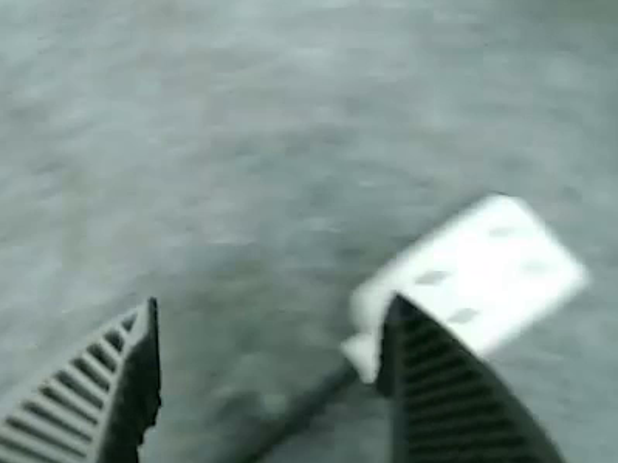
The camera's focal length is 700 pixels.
Operator: Tell me if the spot at column 39, row 403 is farther away than the spot at column 349, row 429.
A. No B. Yes
Robot: A. No
Operator: Tell me if the spot at column 51, row 445 is farther away than the spot at column 54, row 203.
A. No B. Yes
Robot: A. No
Operator: What's the z-distance of the spot at column 154, row 457 from the camera?
A. 18.3 cm B. 33.7 cm
Robot: A. 18.3 cm
Operator: i need the depth for the spot at column 581, row 245
A. 42.4 cm B. 20.8 cm C. 86.2 cm D. 10.2 cm
Robot: B. 20.8 cm
Operator: Please compute the straight-line distance between the spot at column 51, row 445 and the spot at column 39, row 403.
Robot: 0.8 cm
